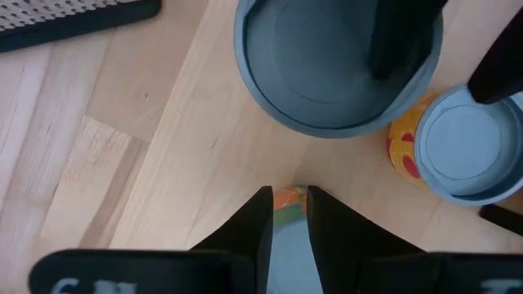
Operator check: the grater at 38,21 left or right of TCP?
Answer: left
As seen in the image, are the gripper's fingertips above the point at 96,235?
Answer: yes
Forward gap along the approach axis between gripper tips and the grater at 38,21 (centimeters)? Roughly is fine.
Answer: 7 centimeters
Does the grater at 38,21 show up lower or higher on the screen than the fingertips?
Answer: higher
